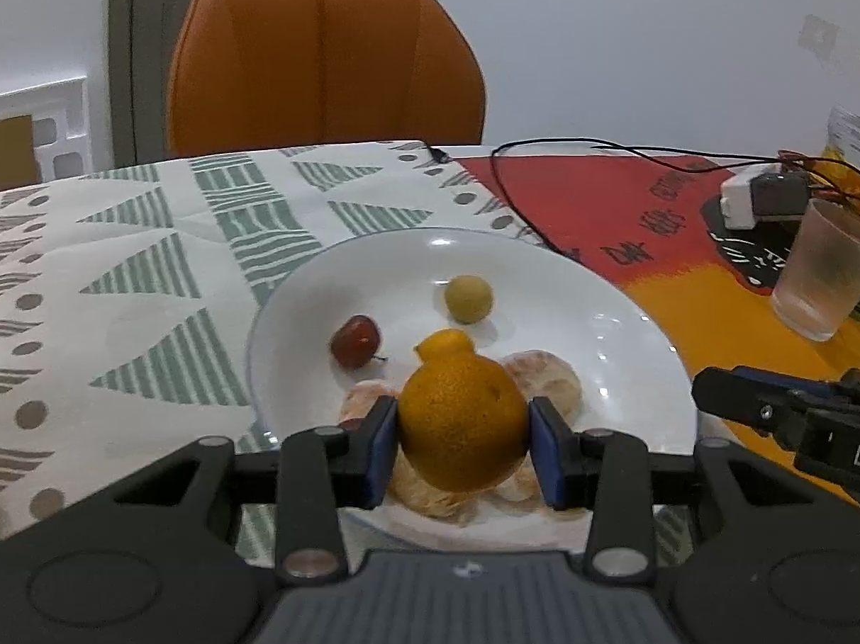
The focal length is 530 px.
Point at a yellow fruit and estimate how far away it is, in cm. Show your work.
Position in the image: (462, 412)
Opposite edges: (459, 352), (467, 491)
Apparent span = sqrt((467 - 459)^2 + (491 - 352)^2) = 139 px
Physical span: about 3.8 cm
Distance = focal length * physical span / apparent span = 530 * 3.8 / 139 = 14.5 cm
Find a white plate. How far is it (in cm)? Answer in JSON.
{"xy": [556, 307], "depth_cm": 30.7}
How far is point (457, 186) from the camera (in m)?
0.445
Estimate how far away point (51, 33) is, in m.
1.021
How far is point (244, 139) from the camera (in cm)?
61.1
